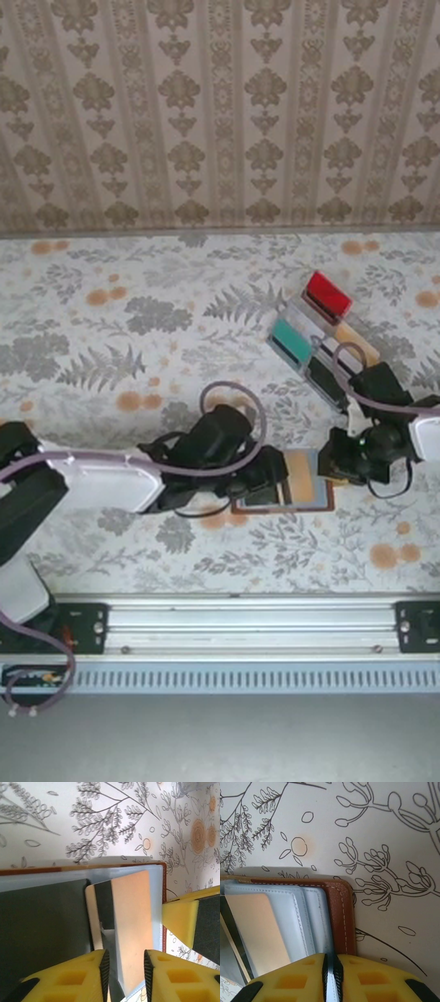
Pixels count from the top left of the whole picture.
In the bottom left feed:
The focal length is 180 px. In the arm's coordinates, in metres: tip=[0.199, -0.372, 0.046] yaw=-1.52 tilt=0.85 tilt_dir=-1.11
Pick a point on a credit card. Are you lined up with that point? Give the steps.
Credit card: pixel (134, 919)
Going straight down, the gripper lands at: (101, 945)
Gap right in the picture: about 0.030 m
Gap up in the picture: about 0.010 m
Picture right, in the arm's axes = (cos(yaw), sin(yaw)) = (cos(-1.52), sin(-1.52)) = (0.051, -0.999)
Picture up, in the arm's axes = (-sin(yaw), cos(yaw)) = (0.999, 0.051)
Move = gap right * picture right + gap up * picture up = 0.030 * (0.051, -0.999) + 0.010 * (0.999, 0.051) = (0.012, -0.029) m
Target = tip + move = (0.199, -0.372) + (0.012, -0.029) = (0.211, -0.401) m
Length of the move = sqrt(0.012^2 + (-0.029)^2) = 0.031 m
Lined up (within 0.02 m)? 0.031 >= 0.02, so no
